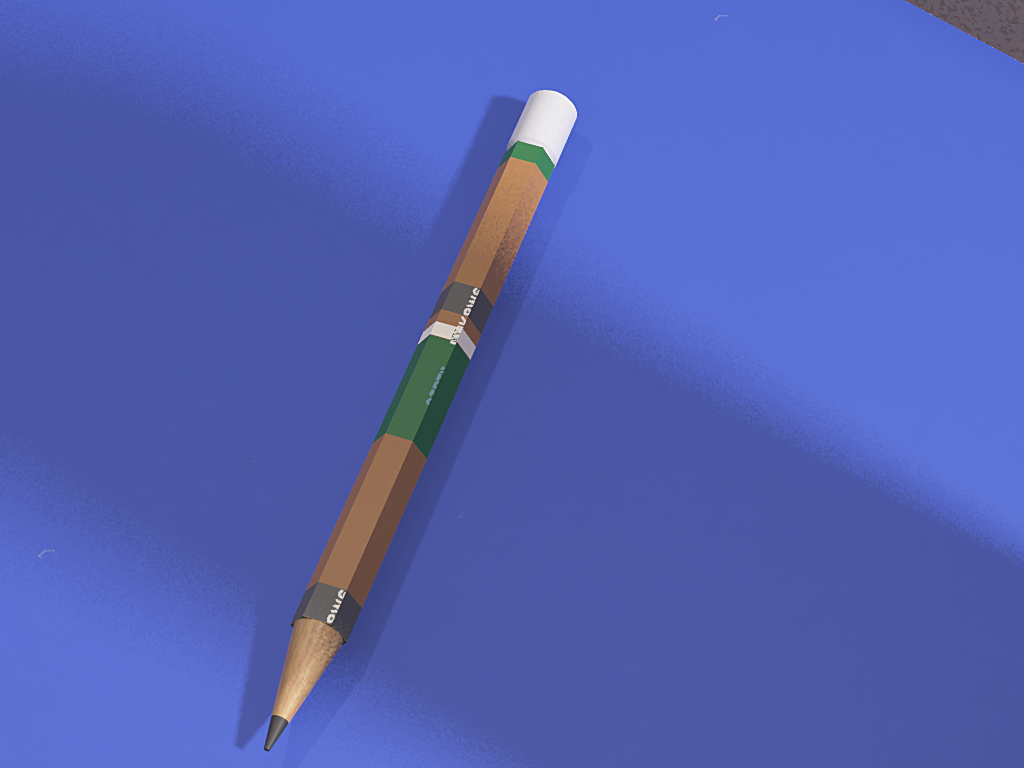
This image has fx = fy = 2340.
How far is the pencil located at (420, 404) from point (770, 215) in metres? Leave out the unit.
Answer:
0.080
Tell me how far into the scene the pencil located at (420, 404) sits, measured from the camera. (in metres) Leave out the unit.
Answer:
0.390
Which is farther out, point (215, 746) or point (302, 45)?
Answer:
point (302, 45)
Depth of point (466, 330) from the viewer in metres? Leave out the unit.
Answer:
0.400
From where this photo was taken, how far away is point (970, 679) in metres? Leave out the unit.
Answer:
0.372
